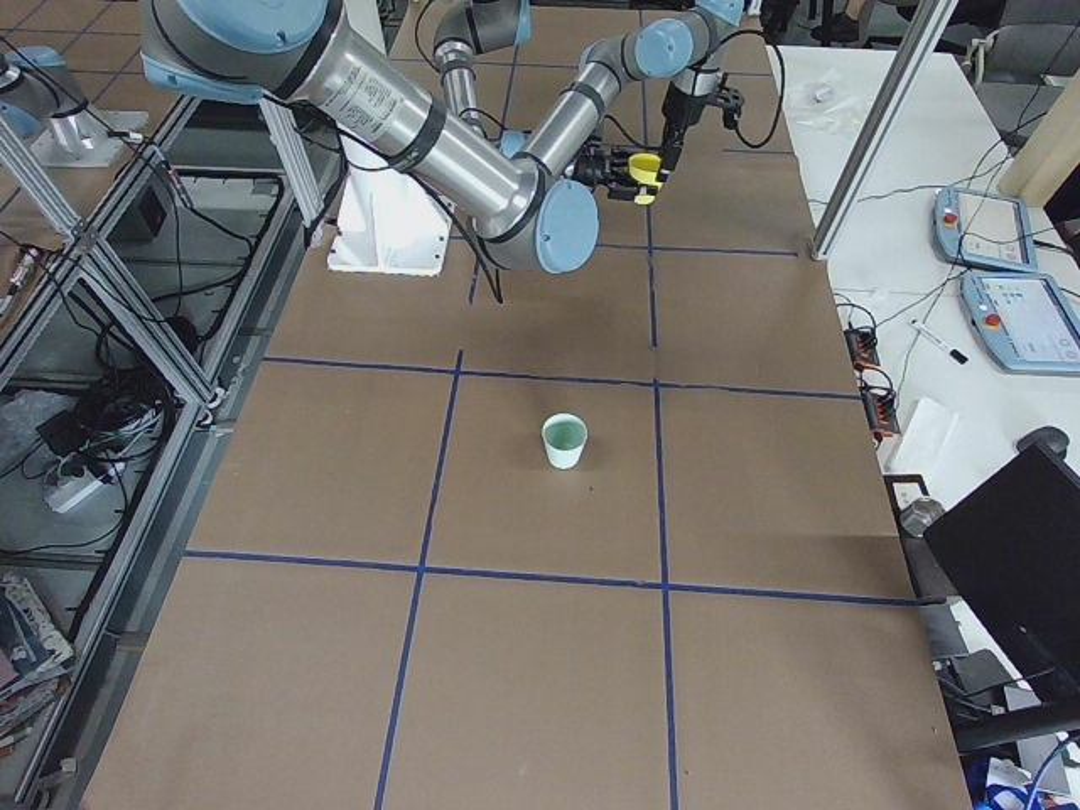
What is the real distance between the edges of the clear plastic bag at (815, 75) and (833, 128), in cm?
20.8
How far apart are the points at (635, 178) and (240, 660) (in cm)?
111.2
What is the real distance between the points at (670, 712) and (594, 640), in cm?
14.5
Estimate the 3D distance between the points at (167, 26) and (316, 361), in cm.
74.1
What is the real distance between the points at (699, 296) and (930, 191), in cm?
89.7
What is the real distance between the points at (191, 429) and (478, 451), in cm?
137.0
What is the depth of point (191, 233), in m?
2.583
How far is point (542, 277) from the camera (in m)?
1.408
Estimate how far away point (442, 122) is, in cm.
68.9
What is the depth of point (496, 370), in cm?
125.3
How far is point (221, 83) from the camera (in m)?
0.649
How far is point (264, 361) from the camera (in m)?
1.258
